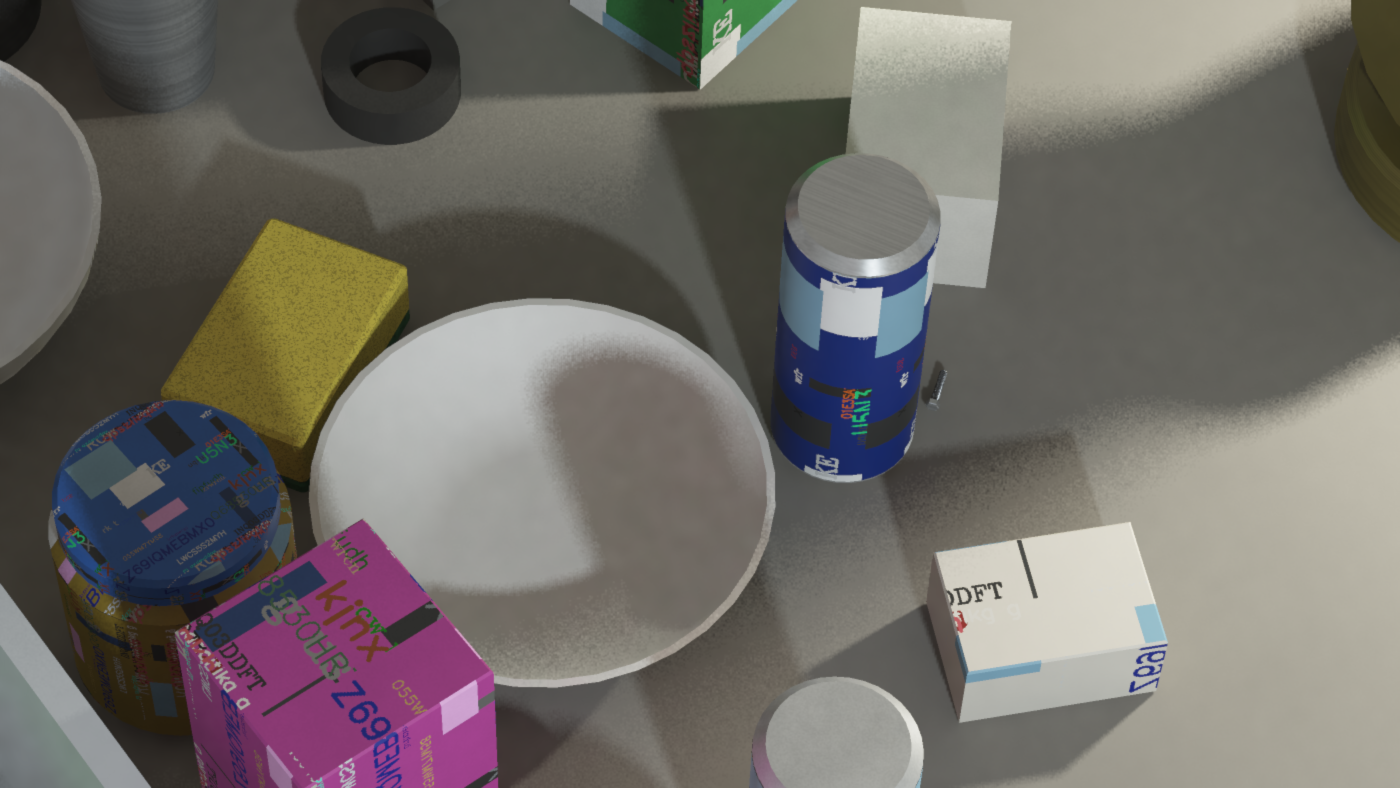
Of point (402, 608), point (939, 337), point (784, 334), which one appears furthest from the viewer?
point (939, 337)

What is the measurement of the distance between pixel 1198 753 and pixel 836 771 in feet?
0.68

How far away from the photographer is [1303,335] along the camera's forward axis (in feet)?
4.62

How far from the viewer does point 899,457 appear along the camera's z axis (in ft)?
4.47

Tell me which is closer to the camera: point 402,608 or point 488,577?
point 402,608

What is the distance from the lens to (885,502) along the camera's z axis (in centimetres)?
136.1

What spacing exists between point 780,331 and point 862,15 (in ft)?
0.54

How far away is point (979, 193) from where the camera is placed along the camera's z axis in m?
1.38

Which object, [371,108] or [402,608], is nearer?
[402,608]

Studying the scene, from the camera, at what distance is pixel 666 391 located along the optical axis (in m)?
1.36

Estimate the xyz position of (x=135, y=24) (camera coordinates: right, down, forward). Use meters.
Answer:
(-0.212, -0.139, 1.402)

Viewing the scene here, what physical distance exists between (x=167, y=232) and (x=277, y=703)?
388mm

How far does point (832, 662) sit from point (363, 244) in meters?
0.25

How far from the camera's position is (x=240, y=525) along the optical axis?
1.23m

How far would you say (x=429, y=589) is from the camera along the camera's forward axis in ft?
4.36

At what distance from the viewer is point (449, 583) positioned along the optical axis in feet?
4.37

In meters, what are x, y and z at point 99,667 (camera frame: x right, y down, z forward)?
(-0.204, 0.093, 1.271)

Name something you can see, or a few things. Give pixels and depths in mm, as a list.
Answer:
- can [853, 315]: 1276 mm
- sponge [292, 339]: 1356 mm
